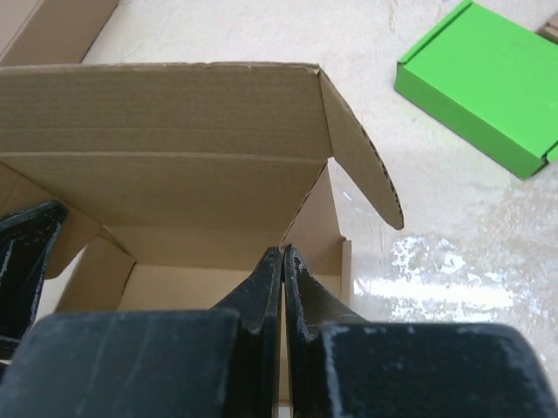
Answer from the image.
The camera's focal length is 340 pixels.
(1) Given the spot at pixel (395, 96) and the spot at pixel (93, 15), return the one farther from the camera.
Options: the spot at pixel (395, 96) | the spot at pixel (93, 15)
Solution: the spot at pixel (93, 15)
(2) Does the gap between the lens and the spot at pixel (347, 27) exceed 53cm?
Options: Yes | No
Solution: No
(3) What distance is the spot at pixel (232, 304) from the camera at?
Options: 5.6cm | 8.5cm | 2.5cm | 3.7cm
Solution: 8.5cm
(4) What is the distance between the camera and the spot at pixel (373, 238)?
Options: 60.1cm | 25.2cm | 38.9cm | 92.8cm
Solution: 25.2cm
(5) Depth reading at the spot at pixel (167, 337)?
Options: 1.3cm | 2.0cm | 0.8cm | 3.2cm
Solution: 3.2cm
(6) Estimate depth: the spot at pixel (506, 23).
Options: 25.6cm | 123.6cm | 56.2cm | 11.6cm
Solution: 25.6cm
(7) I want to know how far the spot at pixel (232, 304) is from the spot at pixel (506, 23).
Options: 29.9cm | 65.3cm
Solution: 29.9cm
